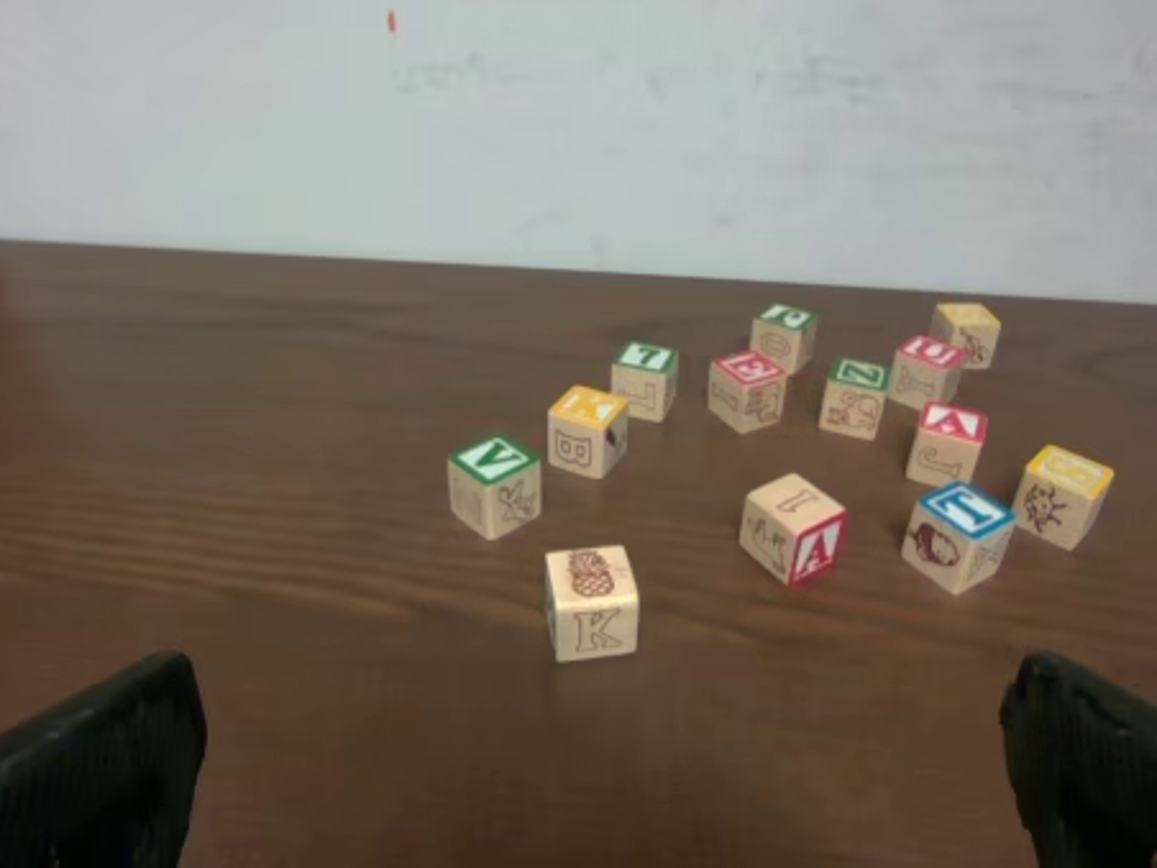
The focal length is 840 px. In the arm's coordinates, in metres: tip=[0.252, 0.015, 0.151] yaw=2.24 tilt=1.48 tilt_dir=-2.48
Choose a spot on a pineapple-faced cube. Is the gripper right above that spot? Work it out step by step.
Pineapple-faced cube: at (595, 608)
Spot straight below the gripper: below the image
Offset right in the image ~ 0.006 m
Offset up in the image ~ 0.151 m
Image right, in the arm's axes = (cos(yaw), sin(yaw)) = (cos(2.24), sin(2.24)) = (-0.620, 0.784)
Image up, in the arm's axes = (-sin(yaw), cos(yaw)) = (-0.784, -0.620)
Move = offset right * image right + offset up * image up = 0.006 * (-0.620, 0.784) + 0.151 * (-0.784, -0.620) = (-0.122, -0.089) m
Target = tip + move = (0.252, 0.015) + (-0.122, -0.089) = (0.130, -0.074) m
Length of the move = sqrt((-0.122)**2 + (-0.089)**2) = 0.151 m
Lined up (within 0.02 m)? 0.151 >= 0.02, so no
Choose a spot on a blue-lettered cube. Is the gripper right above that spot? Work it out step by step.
Blue-lettered cube: at (958, 536)
Spot straight below the gripper: below the image
Offset right in the image ~ 0.150 m
Offset up in the image ~ 0.193 m
Image right, in the arm's axes = (cos(yaw), sin(yaw)) = (cos(2.24), sin(2.24)) = (-0.620, 0.784)
Image up, in the arm's axes = (-sin(yaw), cos(yaw)) = (-0.784, -0.620)
Move = offset right * image right + offset up * image up = 0.150 * (-0.620, 0.784) + 0.193 * (-0.784, -0.620) = (-0.244, -0.002) m
Target = tip + move = (0.252, 0.015) + (-0.244, -0.002) = (0.008, 0.013) m
Length of the move = sqrt((-0.244)**2 + (-0.002)**2) = 0.244 m
Lined up (within 0.02 m)? 0.244 >= 0.02, so no
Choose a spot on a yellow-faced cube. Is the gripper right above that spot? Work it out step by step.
Yellow-faced cube: at (587, 410)
Spot straight below the gripper: below the image
Offset right in the image ~ 0.001 m
Offset up in the image ~ 0.276 m
Image right, in the arm's axes = (cos(yaw), sin(yaw)) = (cos(2.24), sin(2.24)) = (-0.620, 0.784)
Image up, in the arm's axes = (-sin(yaw), cos(yaw)) = (-0.784, -0.620)
Move = offset right * image right + offset up * image up = 0.001 * (-0.620, 0.784) + 0.276 * (-0.784, -0.620) = (-0.217, -0.170) m
Target = tip + move = (0.252, 0.015) + (-0.217, -0.170) = (0.035, -0.155) m
Length of the move = sqrt((-0.217)**2 + (-0.170)**2) = 0.276 m
Lined up (within 0.02 m)? 0.276 >= 0.02, so no
